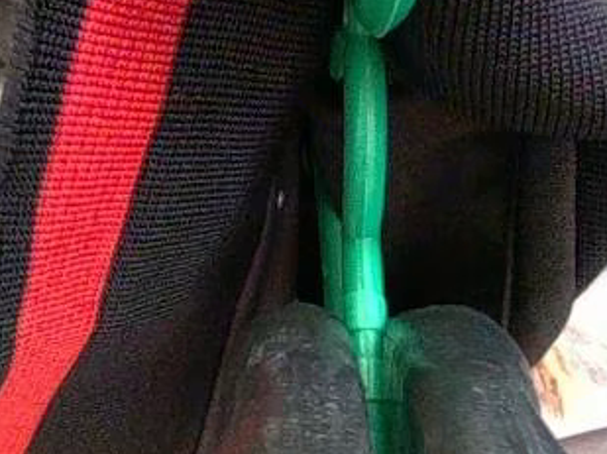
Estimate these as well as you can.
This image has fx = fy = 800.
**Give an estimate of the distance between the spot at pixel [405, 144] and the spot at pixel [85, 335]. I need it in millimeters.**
roughly 45 millimeters

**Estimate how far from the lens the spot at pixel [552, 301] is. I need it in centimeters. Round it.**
roughly 11 centimeters

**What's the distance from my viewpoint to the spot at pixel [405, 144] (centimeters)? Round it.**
roughly 10 centimeters

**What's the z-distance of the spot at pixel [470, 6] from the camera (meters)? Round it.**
roughly 0.08 meters

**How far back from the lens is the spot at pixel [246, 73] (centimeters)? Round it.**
roughly 9 centimeters

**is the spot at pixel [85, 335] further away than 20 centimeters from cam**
no

